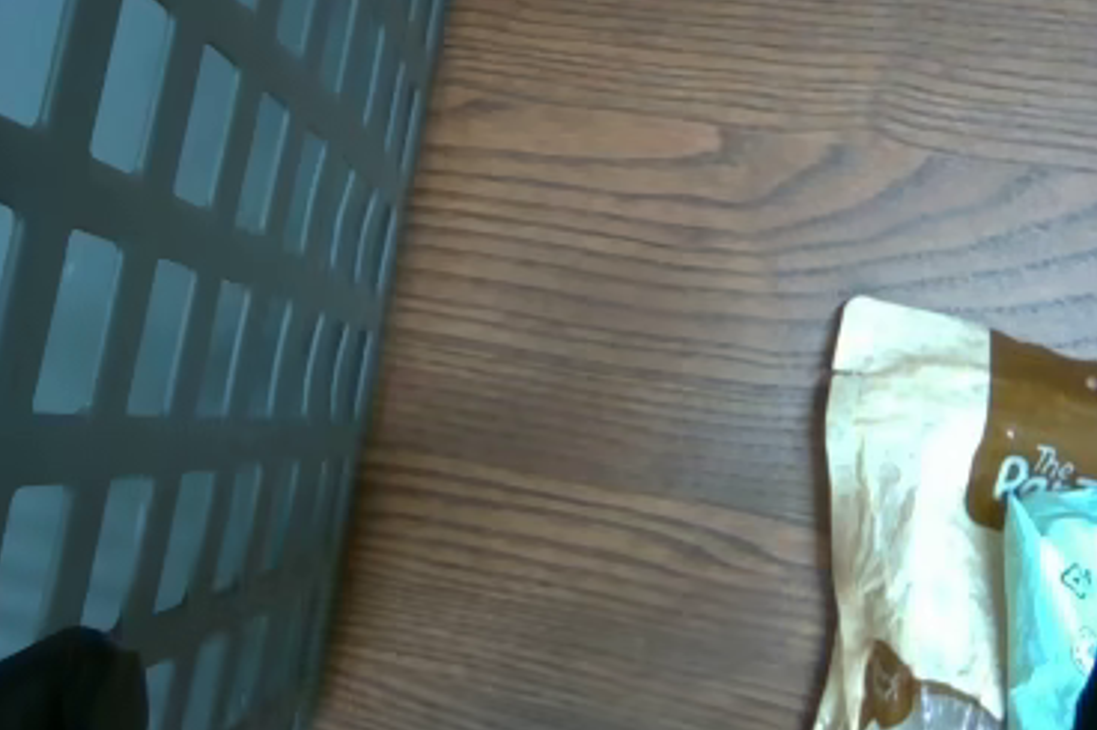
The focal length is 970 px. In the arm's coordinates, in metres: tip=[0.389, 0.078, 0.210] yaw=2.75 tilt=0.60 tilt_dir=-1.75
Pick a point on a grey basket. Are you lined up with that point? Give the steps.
Grey basket: pixel (40, 40)
Spot straight below the gripper: (682, 536)
Error right in the image ~ -0.070 m
Error up in the image ~ 0.074 m
Image right, in the arm's axes = (cos(yaw), sin(yaw)) = (cos(2.75), sin(2.75)) = (-0.924, 0.382)
Image up, in the arm's axes = (-sin(yaw), cos(yaw)) = (-0.382, -0.924)
Move = error right * image right + error up * image up = -0.070 * (-0.924, 0.382) + 0.074 * (-0.382, -0.924) = (0.036, -0.095) m
New position = tip + move = (0.389, 0.078) + (0.036, -0.095) = (0.425, -0.017) m
Distance to move = sqrt(0.036**2 + (-0.095)**2) = 0.102 m
Lined up (within 0.02 m)? 0.102 >= 0.02, so no
